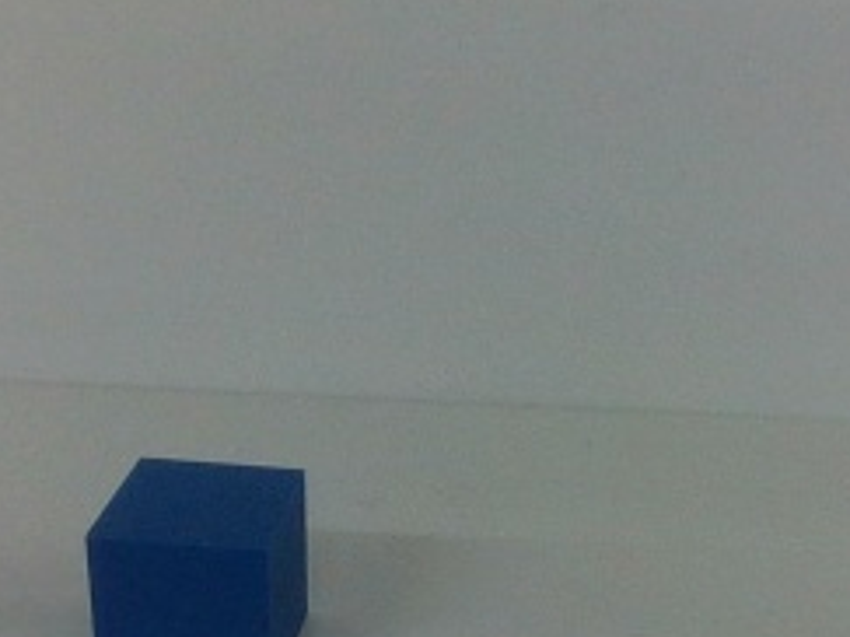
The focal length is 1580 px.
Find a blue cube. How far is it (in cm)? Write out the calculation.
Location: (197, 579)
Edge pixels: (90, 572), (306, 587)
Size in pixels = sqrt((306 - 90)**2 + (587 - 572)**2) = 217 px
True size ~ 6.3 cm
Distance from the camera = focal length * true size / size in pixels = 1580 * 6.3 / 217 = 45.9 cm
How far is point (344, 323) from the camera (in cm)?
63.7
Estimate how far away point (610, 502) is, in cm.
58.1
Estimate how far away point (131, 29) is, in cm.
58.8
